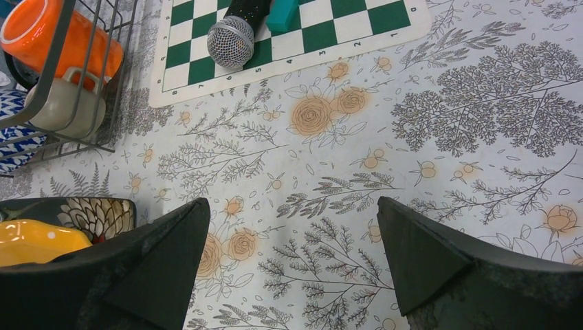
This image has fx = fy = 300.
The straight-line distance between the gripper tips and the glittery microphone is 23.1 cm.
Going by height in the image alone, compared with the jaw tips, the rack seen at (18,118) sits higher.
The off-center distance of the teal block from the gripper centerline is 1.3 cm left.
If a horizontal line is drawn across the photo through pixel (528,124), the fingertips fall below it.
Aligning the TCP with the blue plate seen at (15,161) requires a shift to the left.
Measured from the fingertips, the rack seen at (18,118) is 26.4 cm away.
